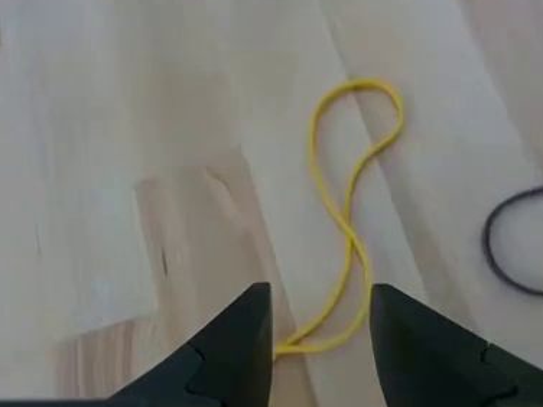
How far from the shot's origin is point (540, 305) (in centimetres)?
14.1

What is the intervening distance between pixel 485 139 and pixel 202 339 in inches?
4.90

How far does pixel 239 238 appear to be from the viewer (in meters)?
0.16

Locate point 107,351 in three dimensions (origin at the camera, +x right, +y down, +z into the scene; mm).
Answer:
(-57, 52, 161)

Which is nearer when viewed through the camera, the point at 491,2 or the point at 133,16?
the point at 491,2

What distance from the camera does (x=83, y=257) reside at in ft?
0.56

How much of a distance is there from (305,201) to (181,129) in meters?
0.06

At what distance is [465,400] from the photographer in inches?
2.40

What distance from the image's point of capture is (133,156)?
17.8 centimetres

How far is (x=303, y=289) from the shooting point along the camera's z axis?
0.15 metres

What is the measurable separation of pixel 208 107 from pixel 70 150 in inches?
2.26

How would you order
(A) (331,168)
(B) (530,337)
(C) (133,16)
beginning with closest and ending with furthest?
(B) (530,337) < (A) (331,168) < (C) (133,16)

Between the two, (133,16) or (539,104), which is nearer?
(539,104)

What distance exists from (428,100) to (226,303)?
99 mm

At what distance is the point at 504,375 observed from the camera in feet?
0.20

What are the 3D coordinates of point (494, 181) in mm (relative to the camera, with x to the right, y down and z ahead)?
(74, -7, 153)

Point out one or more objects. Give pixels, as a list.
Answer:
- yellow band (345,211)

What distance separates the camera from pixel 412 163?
159mm
